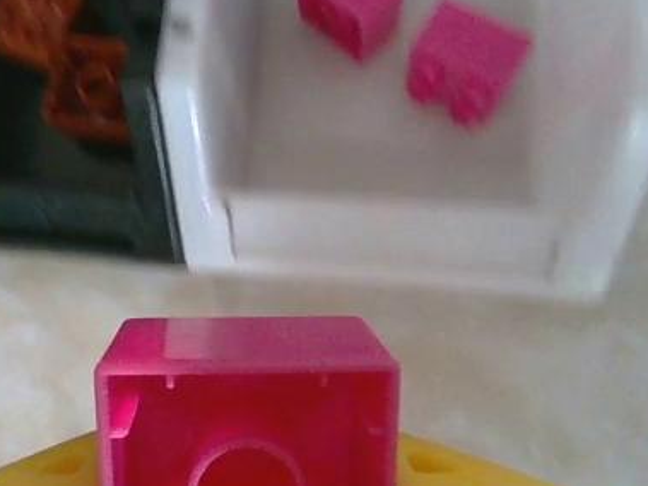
The physical width of the pink brick at x=467, y=59 comes out to 3cm.
The pink brick at x=467, y=59 sits 20cm from the camera.
The z-distance from the camera to the pink lego at x=247, y=430 is 7cm.
